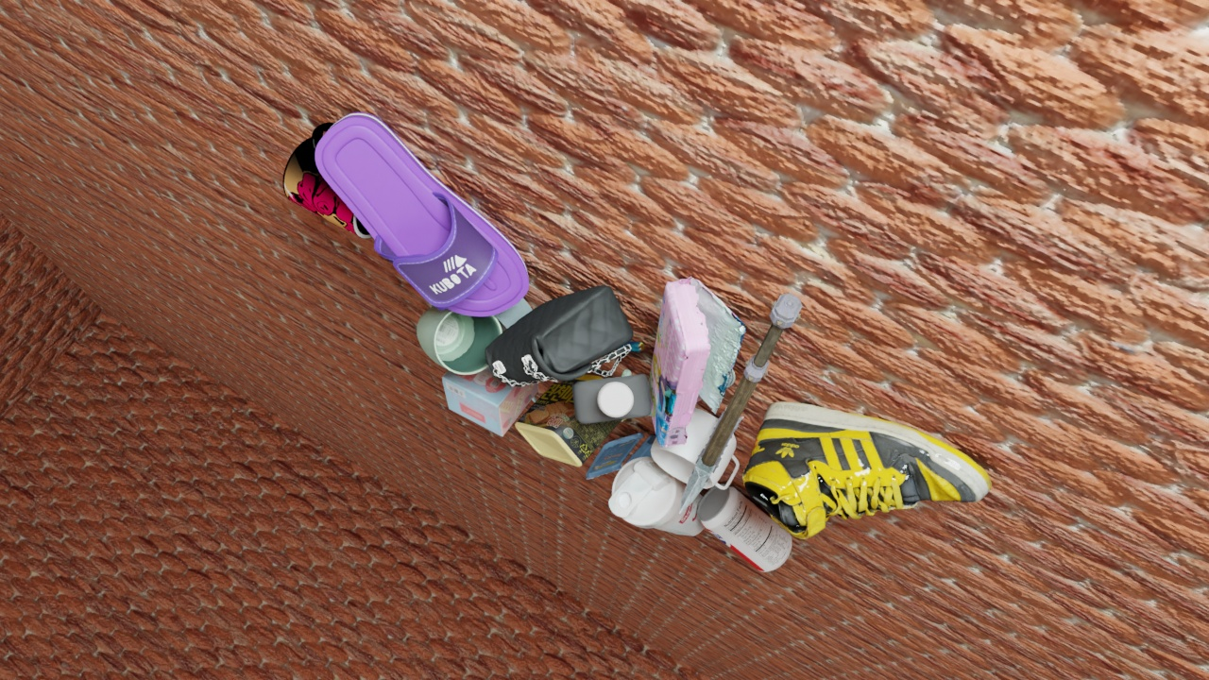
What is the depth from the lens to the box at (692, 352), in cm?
88.9
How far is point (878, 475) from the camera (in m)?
0.822
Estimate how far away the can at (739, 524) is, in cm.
123.2
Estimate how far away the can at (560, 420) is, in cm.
115.8
